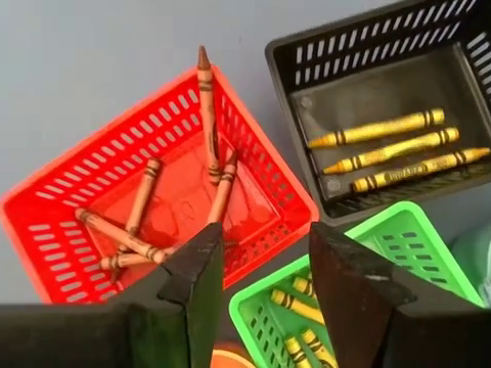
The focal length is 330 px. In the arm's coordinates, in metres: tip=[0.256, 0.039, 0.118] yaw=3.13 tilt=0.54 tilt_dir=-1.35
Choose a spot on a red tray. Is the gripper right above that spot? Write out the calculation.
Red tray: at (167, 194)
Spot straight below the gripper: (273, 237)
Error right in the picture ≈ -0.076 m
Error up in the picture ≈ 0.030 m
Picture right, in the arm's axes = (cos(yaw), sin(yaw)) = (cos(3.13), sin(3.13)) = (-1.000, 0.012)
Picture up, in the arm's axes = (-sin(yaw), cos(yaw)) = (-0.012, -1.000)
Move = error right · picture right + error up · picture up = -0.076 · (-1.000, 0.012) + 0.030 · (-0.012, -1.000) = (0.076, -0.031) m
Target = tip + move = (0.256, 0.039) + (0.076, -0.031) = (0.332, 0.008) m
Length of the move = √(0.076² + (-0.031)²) = 0.082 m
Lined up (within 0.02 m)? 0.082 ≥ 0.02, so no
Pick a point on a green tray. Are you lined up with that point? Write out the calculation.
Green tray: at (408, 238)
Spot straight below the gripper: (273, 237)
Error right in the picture ≈ 0.076 m
Error up in the picture ≈ 0.000 m
Picture right, in the arm's axes = (cos(yaw), sin(yaw)) = (cos(3.13), sin(3.13)) = (-1.000, 0.012)
Picture up, in the arm's axes = (-sin(yaw), cos(yaw)) = (-0.012, -1.000)
Move = error right · picture right + error up · picture up = 0.076 · (-1.000, 0.012) + 0.000 · (-0.012, -1.000) = (-0.076, 0.001) m
Target = tip + move = (0.256, 0.039) + (-0.076, 0.001) = (0.180, 0.040) m
Length of the move = √((-0.076)² + 0.001²) = 0.076 m
Lined up (within 0.02 m)? 0.076 ≥ 0.02, so no
